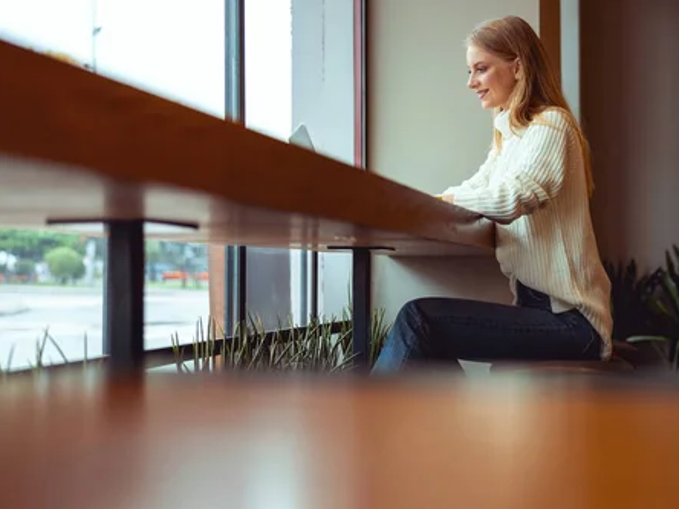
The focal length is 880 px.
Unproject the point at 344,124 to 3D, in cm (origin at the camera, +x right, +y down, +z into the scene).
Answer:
(2, -54, 369)

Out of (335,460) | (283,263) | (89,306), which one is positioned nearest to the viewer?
(335,460)

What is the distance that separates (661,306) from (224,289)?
241cm

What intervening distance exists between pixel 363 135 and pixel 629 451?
3.46m

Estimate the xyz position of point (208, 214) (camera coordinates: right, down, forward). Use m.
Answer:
(-0.09, -0.03, 0.61)

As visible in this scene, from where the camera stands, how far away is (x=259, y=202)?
1.47 feet

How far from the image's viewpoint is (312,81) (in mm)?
3749

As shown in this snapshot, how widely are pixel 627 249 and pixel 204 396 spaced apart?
4744mm

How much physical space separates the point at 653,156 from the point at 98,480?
4.95 metres

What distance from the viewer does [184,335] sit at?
2587 mm

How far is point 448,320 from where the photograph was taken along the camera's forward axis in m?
1.95

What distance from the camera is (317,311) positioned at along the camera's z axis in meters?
3.78

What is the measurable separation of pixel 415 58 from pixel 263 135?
3.29 m

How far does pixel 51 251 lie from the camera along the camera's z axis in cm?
192

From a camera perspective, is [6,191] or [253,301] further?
[253,301]

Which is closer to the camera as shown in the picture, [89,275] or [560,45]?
[89,275]

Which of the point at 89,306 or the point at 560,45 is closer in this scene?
the point at 89,306

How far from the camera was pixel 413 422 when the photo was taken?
28cm

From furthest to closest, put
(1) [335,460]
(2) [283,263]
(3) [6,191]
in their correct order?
(2) [283,263] > (3) [6,191] > (1) [335,460]

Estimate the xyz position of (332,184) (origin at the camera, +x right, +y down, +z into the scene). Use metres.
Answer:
(0.00, -0.04, 0.55)

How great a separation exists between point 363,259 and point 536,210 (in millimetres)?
584

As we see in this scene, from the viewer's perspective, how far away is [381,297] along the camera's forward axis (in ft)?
11.9

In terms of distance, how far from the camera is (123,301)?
581mm
